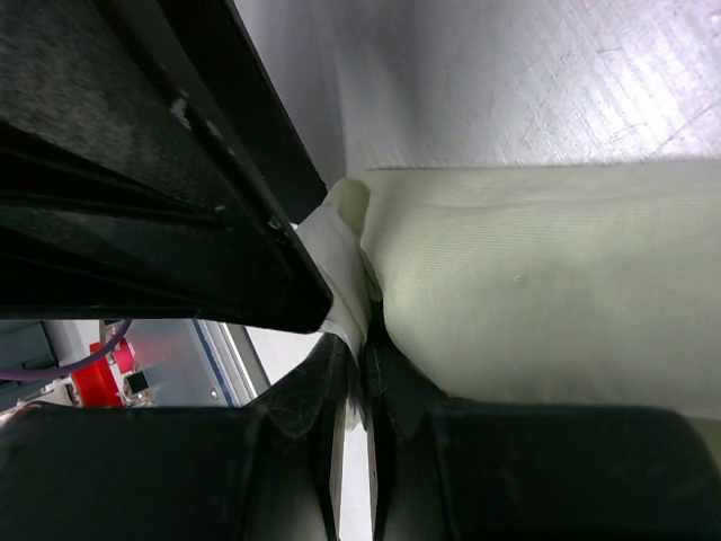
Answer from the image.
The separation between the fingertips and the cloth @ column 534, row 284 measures 6.9 centimeters.
